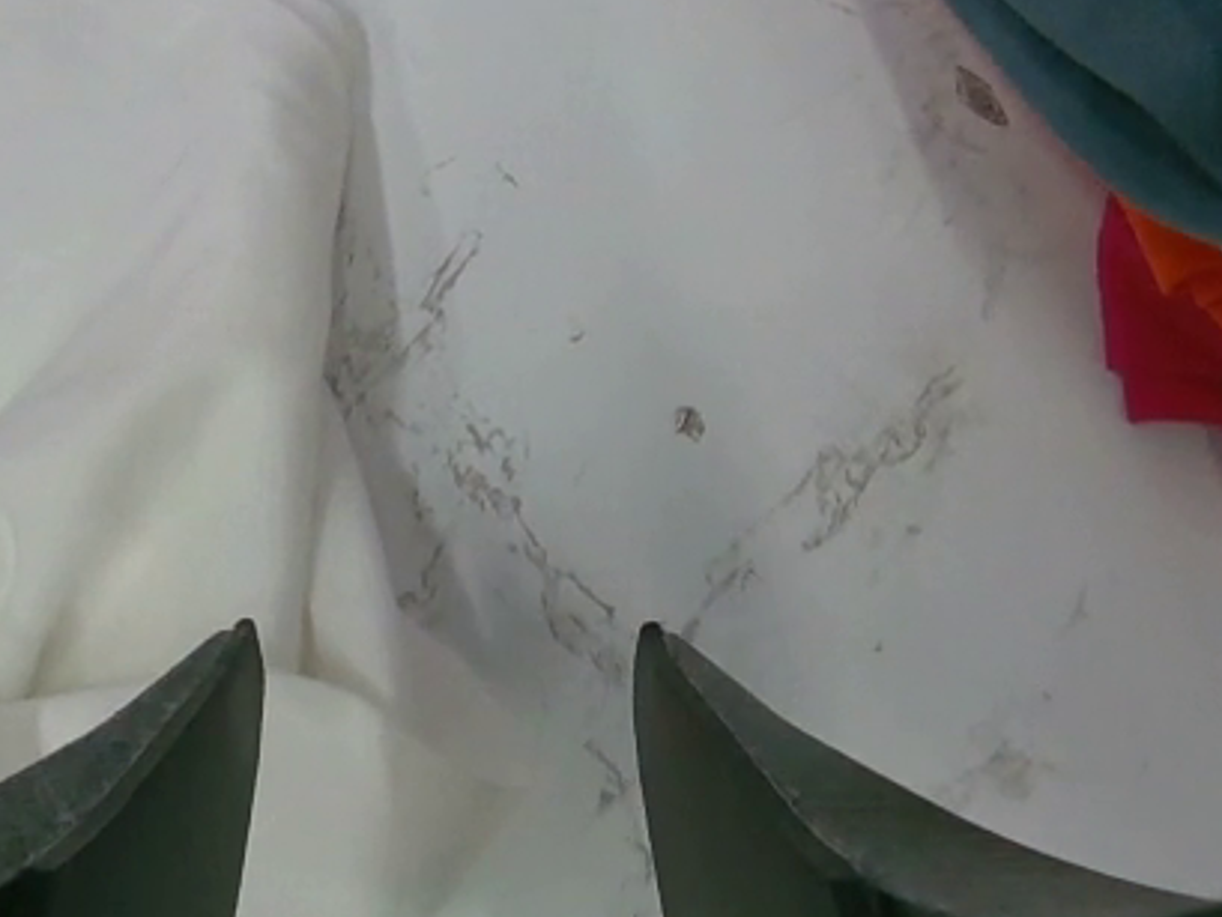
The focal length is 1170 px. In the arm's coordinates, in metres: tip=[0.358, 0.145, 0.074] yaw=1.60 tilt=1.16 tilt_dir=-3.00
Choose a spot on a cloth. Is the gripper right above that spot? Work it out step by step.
Cloth: at (1178, 368)
Where the gripper would land: (537, 709)
Offset right in the picture ~ 0.107 m
Offset up in the picture ~ 0.049 m
Picture right, in the arm's axes = (cos(yaw), sin(yaw)) = (cos(1.60), sin(1.60)) = (-0.029, 1.000)
Picture up, in the arm's axes = (-sin(yaw), cos(yaw)) = (-1.000, -0.029)
Move = offset right * picture right + offset up * picture up = 0.107 * (-0.029, 1.000) + 0.049 * (-1.000, -0.029) = (-0.052, 0.106) m
Target = tip + move = (0.358, 0.145) + (-0.052, 0.106) = (0.306, 0.251) m
Length of the move = sqrt((-0.052)**2 + 0.106**2) = 0.118 m
Lined up (within 0.02 m)? 0.118 >= 0.02, so no
